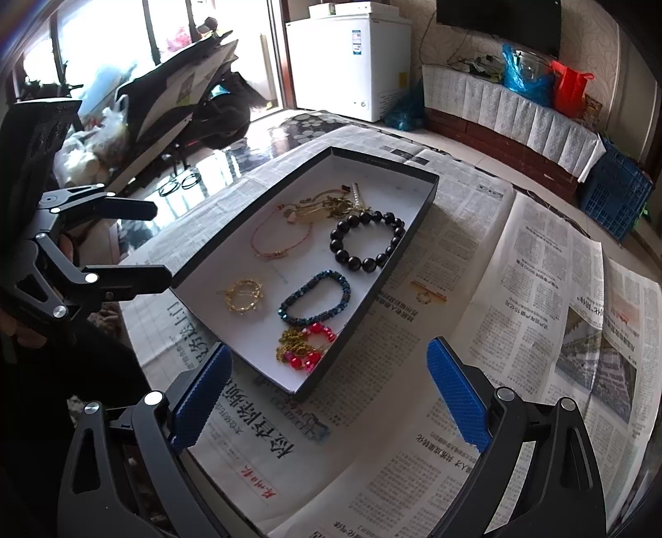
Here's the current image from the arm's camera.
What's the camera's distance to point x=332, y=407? From the viewpoint of this photo, point x=332, y=407 is 17.9 cm away.
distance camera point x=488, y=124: Point x=488, y=124 lies at roughly 113.1 cm from the camera.
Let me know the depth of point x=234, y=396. Point x=234, y=396 lies at roughly 18.6 cm from the camera.
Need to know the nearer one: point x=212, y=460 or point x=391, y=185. Between point x=212, y=460 and point x=391, y=185, the one more in the foreground is point x=212, y=460.
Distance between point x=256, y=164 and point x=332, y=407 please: The straight-line distance between point x=256, y=164 and point x=332, y=407 is 41.0 cm.
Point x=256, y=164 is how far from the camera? The camera depth at point x=256, y=164 is 42.0 cm.
